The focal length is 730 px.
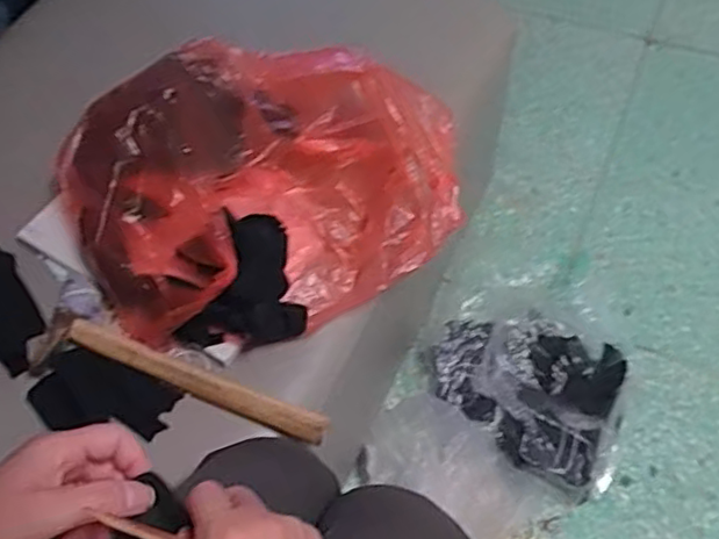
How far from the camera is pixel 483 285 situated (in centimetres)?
105.0

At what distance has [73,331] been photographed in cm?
70.8

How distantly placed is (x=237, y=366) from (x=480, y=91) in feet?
1.836

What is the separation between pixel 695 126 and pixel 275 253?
0.938 m

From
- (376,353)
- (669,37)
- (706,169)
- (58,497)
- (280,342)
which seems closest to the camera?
(58,497)

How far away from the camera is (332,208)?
31.19 inches

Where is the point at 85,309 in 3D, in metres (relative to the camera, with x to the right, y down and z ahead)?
(-0.267, 0.039, 0.712)

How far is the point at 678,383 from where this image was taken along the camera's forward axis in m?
1.057

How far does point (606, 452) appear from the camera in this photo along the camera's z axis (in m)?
0.952

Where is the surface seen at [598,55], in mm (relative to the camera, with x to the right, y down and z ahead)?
(466, -417, 1424)

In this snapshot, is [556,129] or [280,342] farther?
[556,129]

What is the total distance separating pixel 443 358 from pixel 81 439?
630 millimetres

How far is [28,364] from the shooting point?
27.86 inches

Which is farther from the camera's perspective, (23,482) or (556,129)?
(556,129)

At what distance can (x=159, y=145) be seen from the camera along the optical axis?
2.430 feet

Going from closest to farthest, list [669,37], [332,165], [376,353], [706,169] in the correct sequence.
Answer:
1. [332,165]
2. [376,353]
3. [706,169]
4. [669,37]

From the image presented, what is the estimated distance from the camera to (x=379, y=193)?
30.96 inches

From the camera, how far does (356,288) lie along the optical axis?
73.1 cm

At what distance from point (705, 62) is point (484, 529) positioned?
3.361ft

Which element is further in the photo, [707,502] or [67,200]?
[707,502]

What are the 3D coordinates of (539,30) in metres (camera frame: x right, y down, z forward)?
(0.354, -0.469, 1.437)

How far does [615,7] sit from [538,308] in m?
0.796

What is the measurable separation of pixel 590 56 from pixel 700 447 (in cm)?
77.5
